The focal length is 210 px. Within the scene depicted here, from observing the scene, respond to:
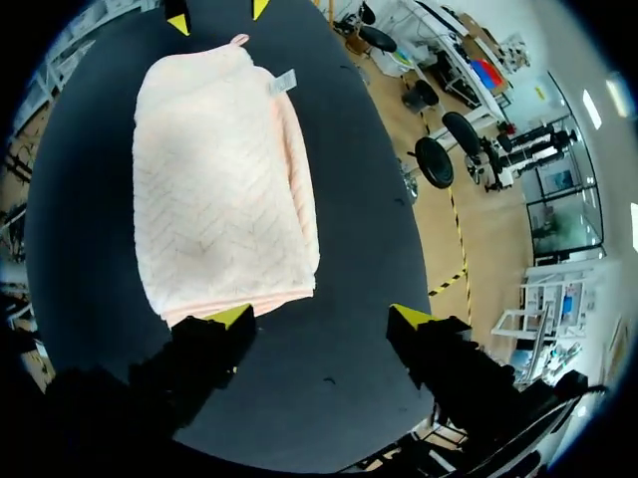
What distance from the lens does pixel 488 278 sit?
4.958 ft

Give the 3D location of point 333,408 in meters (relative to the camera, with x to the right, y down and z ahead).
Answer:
(0.013, 0.231, 0.213)

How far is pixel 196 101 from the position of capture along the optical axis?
0.537 ft

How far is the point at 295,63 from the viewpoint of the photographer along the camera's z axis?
0.259m

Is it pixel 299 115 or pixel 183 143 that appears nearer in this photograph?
pixel 183 143

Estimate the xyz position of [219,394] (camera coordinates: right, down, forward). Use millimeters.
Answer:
(-120, 181, 168)

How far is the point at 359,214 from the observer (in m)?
0.261

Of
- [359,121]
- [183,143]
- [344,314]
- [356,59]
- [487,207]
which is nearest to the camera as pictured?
[183,143]

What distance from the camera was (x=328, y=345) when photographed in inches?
8.84

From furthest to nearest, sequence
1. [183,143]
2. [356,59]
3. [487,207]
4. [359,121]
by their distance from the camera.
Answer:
1. [487,207]
2. [356,59]
3. [359,121]
4. [183,143]

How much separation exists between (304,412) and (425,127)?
1873 millimetres

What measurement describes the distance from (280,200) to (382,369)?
0.856 feet

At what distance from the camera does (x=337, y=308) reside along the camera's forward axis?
9.24 inches

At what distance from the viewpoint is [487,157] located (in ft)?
5.284

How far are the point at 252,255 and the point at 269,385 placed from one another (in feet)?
0.512

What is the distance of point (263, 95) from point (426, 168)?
888mm

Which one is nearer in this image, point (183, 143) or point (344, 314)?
point (183, 143)

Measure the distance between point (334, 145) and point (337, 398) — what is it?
33.9 cm

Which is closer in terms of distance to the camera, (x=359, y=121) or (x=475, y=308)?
(x=359, y=121)

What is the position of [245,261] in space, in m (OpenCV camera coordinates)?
(-0.068, 0.021, 0.172)

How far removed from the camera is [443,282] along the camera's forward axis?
4.070 feet

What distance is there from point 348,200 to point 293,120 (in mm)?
124

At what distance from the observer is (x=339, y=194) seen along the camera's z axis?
0.254 metres
